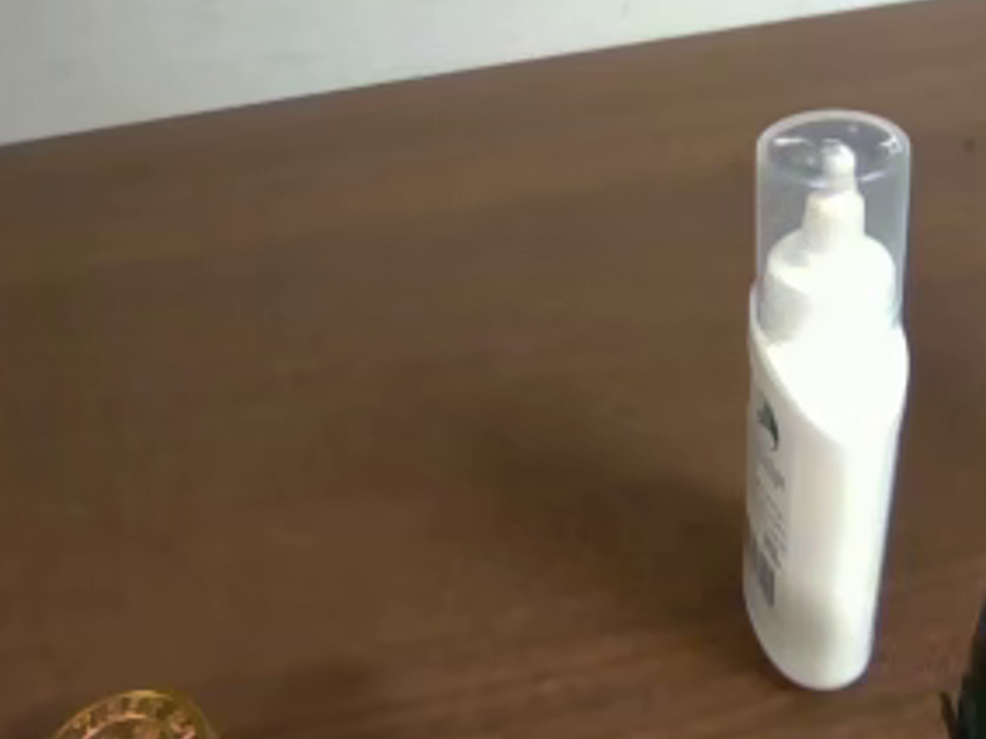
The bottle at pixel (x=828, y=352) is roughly 1.1 in across.
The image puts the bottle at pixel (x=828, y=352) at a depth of 8.9 in.
